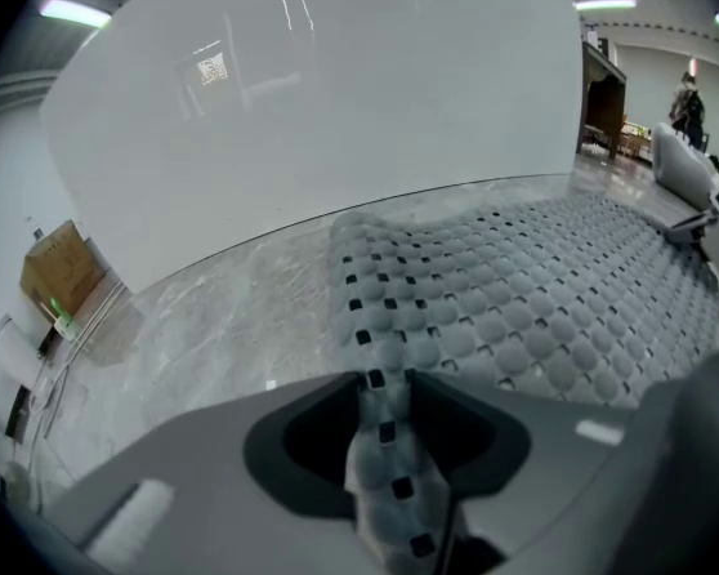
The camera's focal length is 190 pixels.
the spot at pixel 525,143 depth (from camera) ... 282mm.
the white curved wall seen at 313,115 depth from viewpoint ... 238mm.
